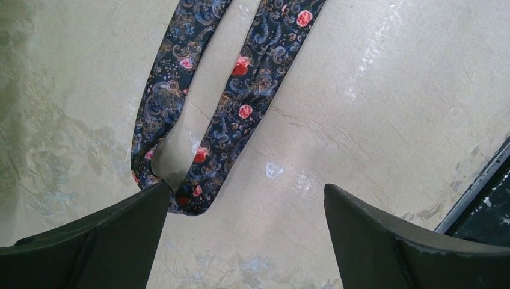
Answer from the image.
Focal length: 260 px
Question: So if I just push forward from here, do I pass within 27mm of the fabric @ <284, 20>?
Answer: no

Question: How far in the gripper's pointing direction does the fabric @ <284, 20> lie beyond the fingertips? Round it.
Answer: 12cm

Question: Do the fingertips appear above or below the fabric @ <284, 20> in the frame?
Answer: below

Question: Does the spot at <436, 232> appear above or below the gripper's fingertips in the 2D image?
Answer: below

